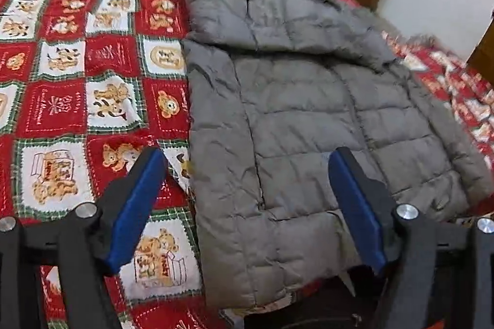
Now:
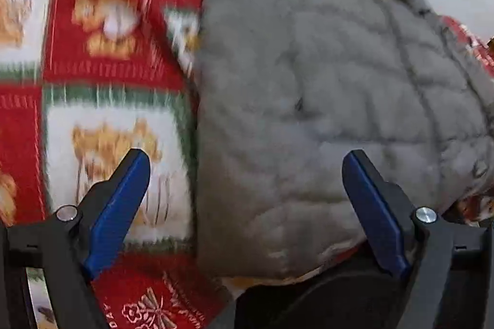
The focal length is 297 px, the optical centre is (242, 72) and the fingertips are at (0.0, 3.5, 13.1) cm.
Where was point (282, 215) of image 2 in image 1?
[248, 275]
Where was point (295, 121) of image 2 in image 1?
[258, 216]
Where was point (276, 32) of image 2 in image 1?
[245, 146]
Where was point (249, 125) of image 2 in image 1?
[225, 225]
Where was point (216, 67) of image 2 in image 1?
[202, 189]
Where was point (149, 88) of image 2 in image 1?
[164, 209]
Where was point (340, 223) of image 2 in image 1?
[291, 273]
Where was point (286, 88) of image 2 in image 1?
[251, 194]
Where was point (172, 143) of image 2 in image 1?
[183, 239]
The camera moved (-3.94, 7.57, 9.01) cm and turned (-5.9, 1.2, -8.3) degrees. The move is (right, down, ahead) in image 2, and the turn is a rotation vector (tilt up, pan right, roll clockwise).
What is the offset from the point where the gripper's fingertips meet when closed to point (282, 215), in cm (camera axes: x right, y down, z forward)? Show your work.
Same point in image 1: (248, 275)
Lens distortion: too large to triangulate
Depth by eye ≈ 13.0 cm
Right of the camera ≈ 1.9 cm
Down from the camera ≈ 6.9 cm
From the fingertips = (right, down, depth) − fingertips = (1.9, 6.9, 13.0) − (0.0, 3.5, 13.1) = (1.9, 3.4, -0.1) cm
Between the fingers? no
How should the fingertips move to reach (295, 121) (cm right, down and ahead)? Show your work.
Same point in image 1: (258, 216)
Lens distortion: large, but it mostly cancels out here
Without the rotation = (258, 216) rotated by (5.9, -1.2, 8.3) degrees = (233, 180)
Parallax in x = 233 − 295 = -62 px
Pixels from centre = 233 − 242 = -9 px
Depth = (focal length × move right − pixels from centre × move ahead) / parallax = (297 × (-3.94) − (-9) × 9.01) / (-62) = (-1170.18 − (-81.09)) / (-62) = -1089.09 / (-62) = 17.6 cm
Right of the camera = (x − centre x) × depth / focal length = (295 − 242) × 17.6 / 297 = 3.1 cm
Down from the camera = (y − centre y) × depth / focal length = (121 − 72) × 17.6 / 297 = 2.9 cm
From the fingertips = (right, down, depth) − fingertips = (3.1, 2.9, 17.6) − (0.0, 3.5, 13.1) = (3.1, -0.6, 4.5) cm
Between the fingers? no
